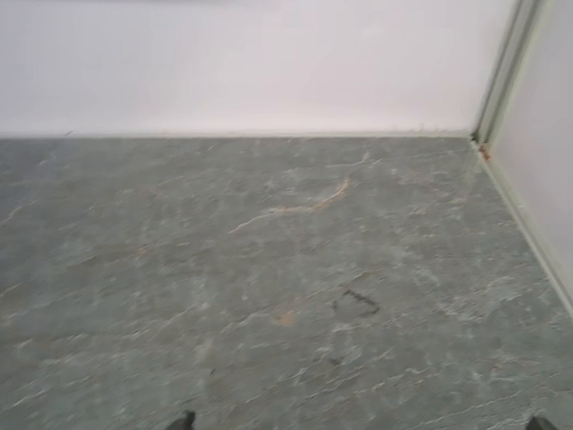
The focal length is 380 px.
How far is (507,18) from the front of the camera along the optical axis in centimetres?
51.0

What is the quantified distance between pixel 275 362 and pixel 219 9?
424 millimetres

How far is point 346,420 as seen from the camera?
30.9cm

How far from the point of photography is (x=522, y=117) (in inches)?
20.47

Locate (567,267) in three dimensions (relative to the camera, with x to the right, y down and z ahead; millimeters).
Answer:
(369, 65, 434)

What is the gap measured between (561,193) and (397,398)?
1.144 feet

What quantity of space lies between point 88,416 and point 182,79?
417mm

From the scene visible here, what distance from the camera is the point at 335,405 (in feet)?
1.043

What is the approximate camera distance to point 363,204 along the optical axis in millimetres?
488

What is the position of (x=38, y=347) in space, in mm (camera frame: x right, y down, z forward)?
(-214, 111, 380)

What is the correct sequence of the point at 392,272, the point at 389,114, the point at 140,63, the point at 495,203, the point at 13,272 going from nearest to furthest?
the point at 392,272
the point at 13,272
the point at 495,203
the point at 140,63
the point at 389,114

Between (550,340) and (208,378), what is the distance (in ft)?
1.096

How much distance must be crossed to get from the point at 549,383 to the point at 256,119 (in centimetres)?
50.7

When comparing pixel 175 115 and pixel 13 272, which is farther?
pixel 175 115

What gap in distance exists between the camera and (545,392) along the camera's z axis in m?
0.305

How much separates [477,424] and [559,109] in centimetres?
39.2

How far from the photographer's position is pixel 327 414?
12.36 inches

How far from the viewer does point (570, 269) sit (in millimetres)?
430

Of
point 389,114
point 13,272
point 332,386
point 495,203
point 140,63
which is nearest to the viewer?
point 332,386

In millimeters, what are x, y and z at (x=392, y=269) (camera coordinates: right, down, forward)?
(123, 58, 412)

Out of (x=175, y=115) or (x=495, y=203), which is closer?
(x=495, y=203)

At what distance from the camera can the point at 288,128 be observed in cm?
61.5

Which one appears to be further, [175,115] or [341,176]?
[175,115]
